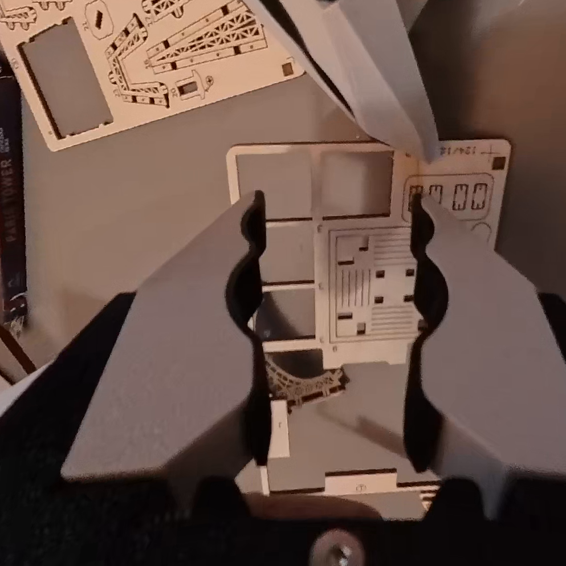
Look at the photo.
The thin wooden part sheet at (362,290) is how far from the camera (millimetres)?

Its depth is about 176 millimetres.

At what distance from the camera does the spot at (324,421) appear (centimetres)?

Somewhere near 25 centimetres.

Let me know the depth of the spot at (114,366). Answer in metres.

Roughly 0.08 metres from the viewpoint.

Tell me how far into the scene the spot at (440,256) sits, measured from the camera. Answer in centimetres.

10 centimetres from the camera.

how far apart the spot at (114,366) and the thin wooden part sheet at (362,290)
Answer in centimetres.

approx 11 centimetres

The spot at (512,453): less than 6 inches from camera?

Yes.

